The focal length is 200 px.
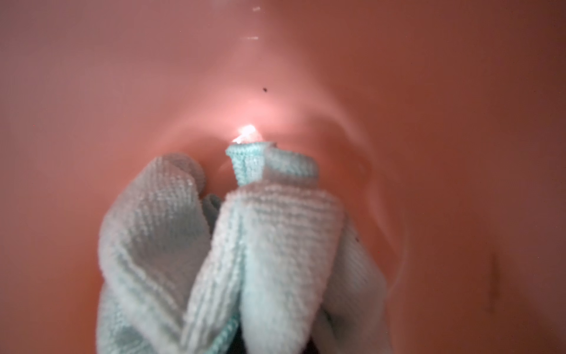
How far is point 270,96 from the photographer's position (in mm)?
90

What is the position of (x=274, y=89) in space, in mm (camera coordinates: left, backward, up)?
(0, -89, 35)

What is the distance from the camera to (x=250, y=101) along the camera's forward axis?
0.301ft

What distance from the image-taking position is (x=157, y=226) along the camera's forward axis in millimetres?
71

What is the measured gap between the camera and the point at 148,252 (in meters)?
0.068

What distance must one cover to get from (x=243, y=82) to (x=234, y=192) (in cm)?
4.9

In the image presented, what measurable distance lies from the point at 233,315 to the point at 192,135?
7.2 centimetres

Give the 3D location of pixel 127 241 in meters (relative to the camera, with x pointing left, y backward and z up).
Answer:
(0.048, -0.065, -0.021)

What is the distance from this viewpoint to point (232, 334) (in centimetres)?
6.5

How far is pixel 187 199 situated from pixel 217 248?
2.6cm

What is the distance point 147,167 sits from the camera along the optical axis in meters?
0.090

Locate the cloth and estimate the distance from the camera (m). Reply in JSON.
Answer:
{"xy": [220, 251], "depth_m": 0.065}

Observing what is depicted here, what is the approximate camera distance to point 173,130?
0.302 feet

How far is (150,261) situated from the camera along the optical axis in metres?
0.067
